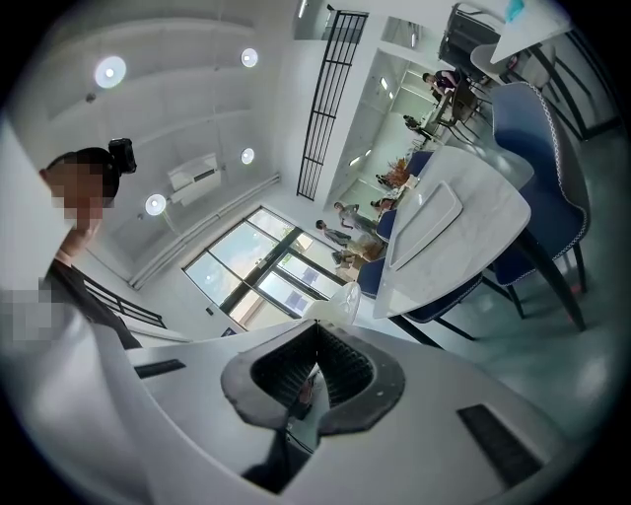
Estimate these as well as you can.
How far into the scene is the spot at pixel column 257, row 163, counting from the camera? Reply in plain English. The z-distance from the camera to the spot at pixel column 257, row 163 is 457.2cm.
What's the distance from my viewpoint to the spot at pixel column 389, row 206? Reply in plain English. Looking through the camera, the spot at pixel column 389, row 206 is about 515.5cm away.
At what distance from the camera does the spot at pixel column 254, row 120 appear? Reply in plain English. The range from the camera to the spot at pixel column 254, row 120 is 343.0cm.
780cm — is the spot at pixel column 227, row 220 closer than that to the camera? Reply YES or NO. YES
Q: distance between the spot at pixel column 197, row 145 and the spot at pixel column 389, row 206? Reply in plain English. A straight line from the spot at pixel column 197, row 145 to the spot at pixel column 389, row 206 would be 627.4cm long.
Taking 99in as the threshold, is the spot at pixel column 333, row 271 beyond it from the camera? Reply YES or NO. YES
